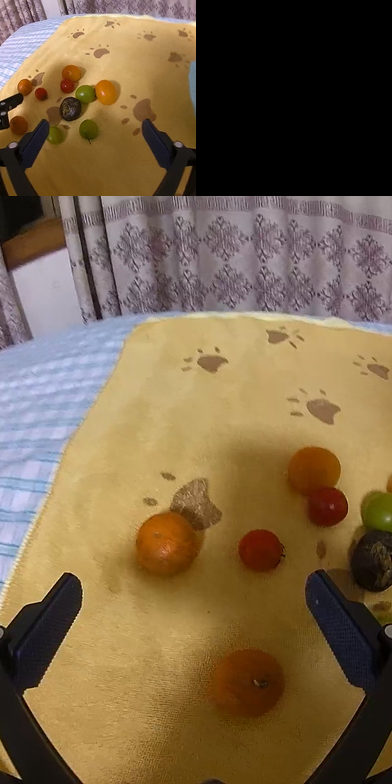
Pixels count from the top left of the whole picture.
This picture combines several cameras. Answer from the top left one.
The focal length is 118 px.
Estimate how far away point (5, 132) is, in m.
0.187
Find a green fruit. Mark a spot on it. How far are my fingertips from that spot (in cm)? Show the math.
Where the fingertips would meet: at (95, 120), depth ≈ 12.9 cm
Green fruit: at (88, 129), depth ≈ 15.9 cm
Ahead = object depth - fingertip depth = 15.9 - 12.9 = 3.0 cm
Right of the fingertips ≈ -1.0 cm
Down from the fingertips ≈ 2.2 cm
Straight-line distance = √(ahead² + right² + down²) = √(3.0² + (-1.0)² + 2.2²) = 3.9 cm
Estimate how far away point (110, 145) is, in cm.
15.3
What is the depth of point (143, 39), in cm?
29.9
